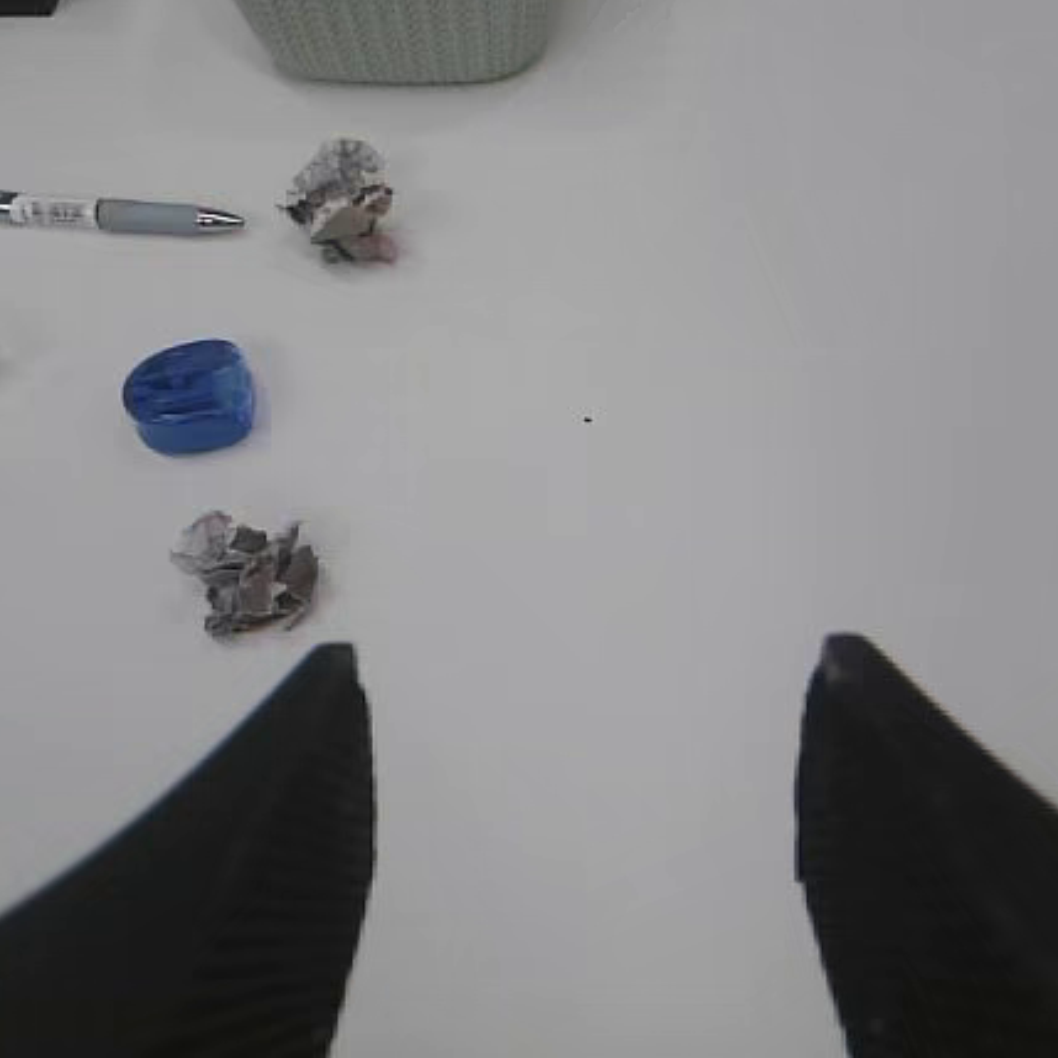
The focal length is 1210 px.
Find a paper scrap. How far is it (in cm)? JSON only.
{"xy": [260, 578], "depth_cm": 36.1}
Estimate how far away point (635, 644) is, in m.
0.368
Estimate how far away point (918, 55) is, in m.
0.541
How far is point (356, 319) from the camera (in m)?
0.449
